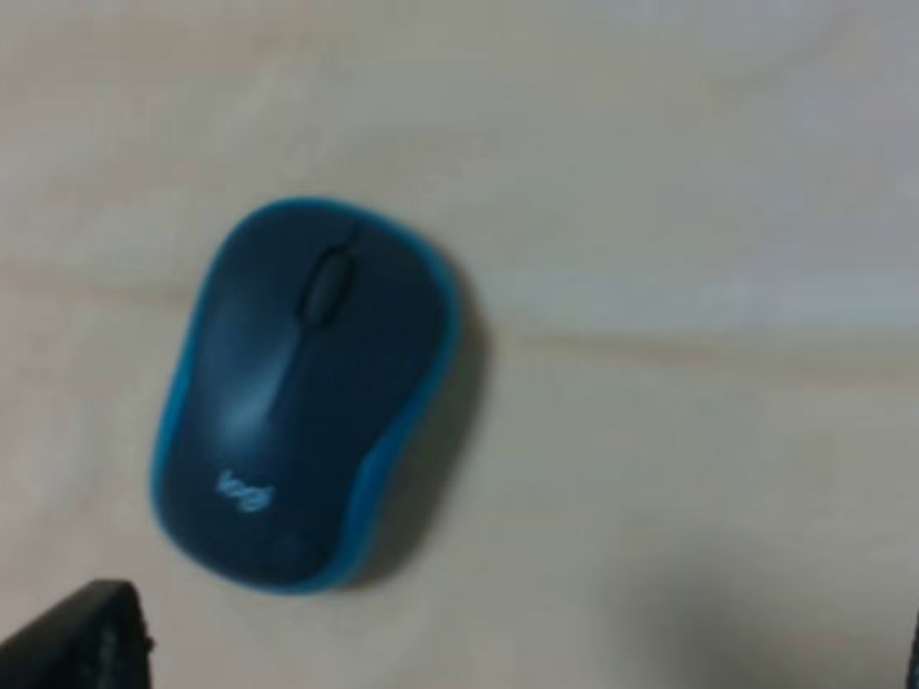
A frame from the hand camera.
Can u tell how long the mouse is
0.092 metres.
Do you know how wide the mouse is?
0.057 metres.
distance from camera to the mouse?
0.222 metres.
